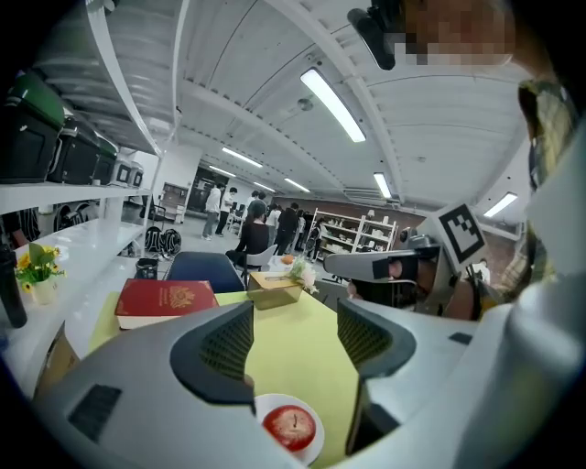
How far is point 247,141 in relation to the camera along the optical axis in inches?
126.81

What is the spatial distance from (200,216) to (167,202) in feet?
5.613

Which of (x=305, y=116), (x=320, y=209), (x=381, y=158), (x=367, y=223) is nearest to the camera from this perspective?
(x=305, y=116)

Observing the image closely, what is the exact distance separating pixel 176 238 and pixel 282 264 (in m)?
1.996

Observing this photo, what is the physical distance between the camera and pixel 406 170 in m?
2.332

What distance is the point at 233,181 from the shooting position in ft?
18.529

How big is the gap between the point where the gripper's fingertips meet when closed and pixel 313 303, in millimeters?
586

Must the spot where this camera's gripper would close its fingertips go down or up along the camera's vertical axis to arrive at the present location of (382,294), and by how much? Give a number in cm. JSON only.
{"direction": "down", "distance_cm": 2.8}

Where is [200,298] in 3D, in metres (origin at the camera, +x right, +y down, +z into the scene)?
(-0.282, 0.191, 0.344)

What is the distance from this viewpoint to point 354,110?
4.894ft

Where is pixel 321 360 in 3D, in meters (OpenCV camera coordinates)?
(0.076, 0.355, 0.305)

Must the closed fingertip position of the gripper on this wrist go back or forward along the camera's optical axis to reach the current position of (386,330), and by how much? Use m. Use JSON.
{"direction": "back", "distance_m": 0.063}

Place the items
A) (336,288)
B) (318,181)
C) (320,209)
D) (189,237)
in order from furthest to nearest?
1. (320,209)
2. (318,181)
3. (189,237)
4. (336,288)

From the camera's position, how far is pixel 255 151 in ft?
12.315

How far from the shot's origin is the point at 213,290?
0.617 meters

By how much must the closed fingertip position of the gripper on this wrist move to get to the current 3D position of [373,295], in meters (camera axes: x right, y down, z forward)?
(0.097, 0.029, 0.053)

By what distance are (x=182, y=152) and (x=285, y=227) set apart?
4.570 meters

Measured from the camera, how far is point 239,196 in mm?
5774

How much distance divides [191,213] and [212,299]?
6340 millimetres

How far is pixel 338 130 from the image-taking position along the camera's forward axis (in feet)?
6.757

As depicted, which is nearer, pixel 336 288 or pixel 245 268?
pixel 336 288

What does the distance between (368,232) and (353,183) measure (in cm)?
168.3

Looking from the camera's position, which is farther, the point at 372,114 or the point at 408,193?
the point at 408,193

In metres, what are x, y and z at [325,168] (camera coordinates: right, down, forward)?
(0.877, -1.893, 3.700)

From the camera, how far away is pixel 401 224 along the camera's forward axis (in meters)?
3.690

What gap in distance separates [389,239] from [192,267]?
4315 millimetres
